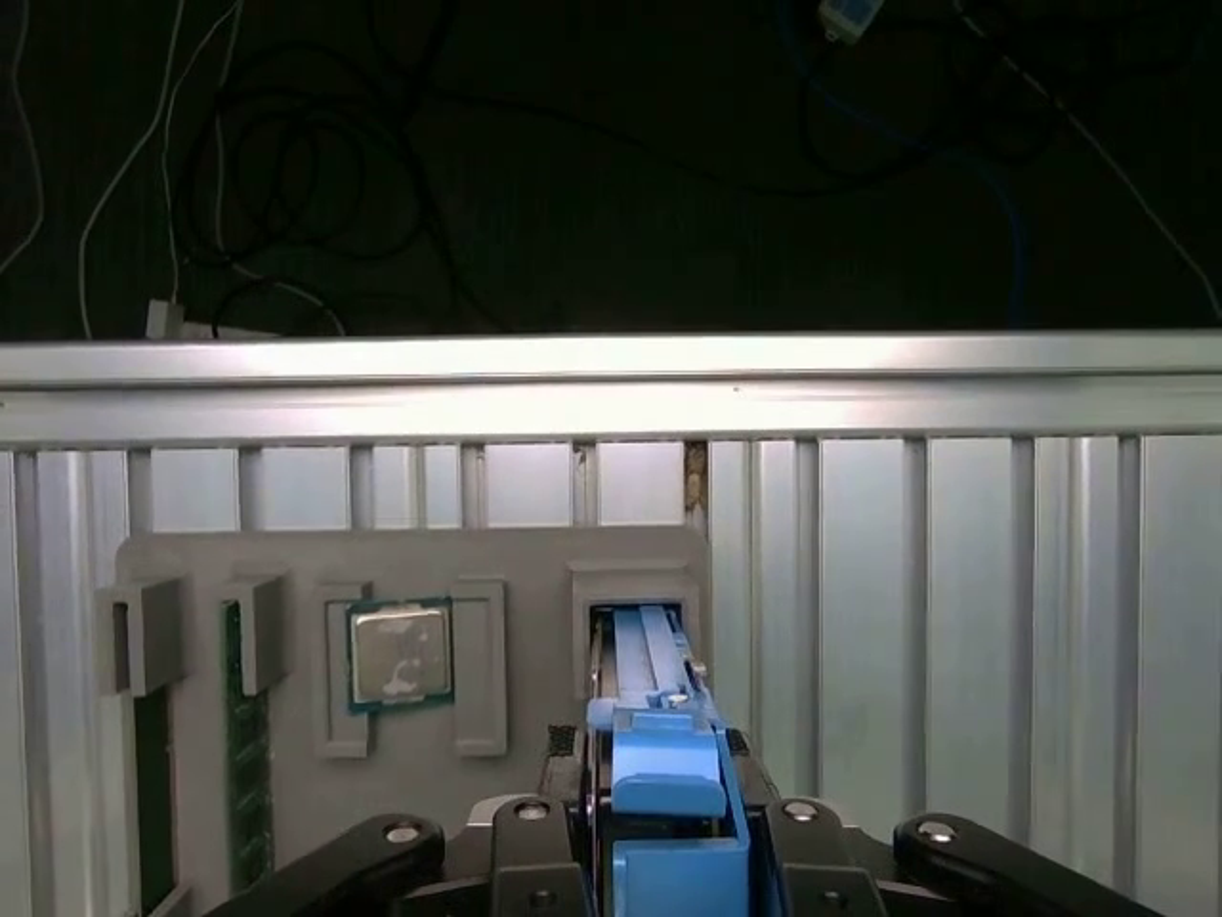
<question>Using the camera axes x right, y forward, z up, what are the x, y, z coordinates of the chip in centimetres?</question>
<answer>(-7.1, 25.5, -6.3)</answer>
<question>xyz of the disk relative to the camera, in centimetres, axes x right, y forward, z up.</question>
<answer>(0.9, 17.6, -4.7)</answer>
